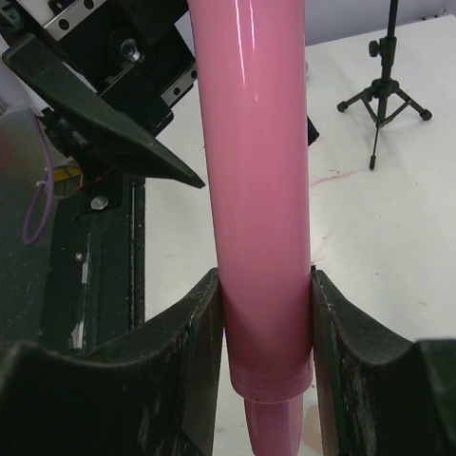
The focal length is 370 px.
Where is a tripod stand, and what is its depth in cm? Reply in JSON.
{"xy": [382, 87], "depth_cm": 56.9}
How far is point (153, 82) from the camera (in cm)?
27.3
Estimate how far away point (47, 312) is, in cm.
51.9
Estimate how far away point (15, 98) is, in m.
0.805
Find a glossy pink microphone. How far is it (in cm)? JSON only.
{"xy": [249, 40], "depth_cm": 9.8}
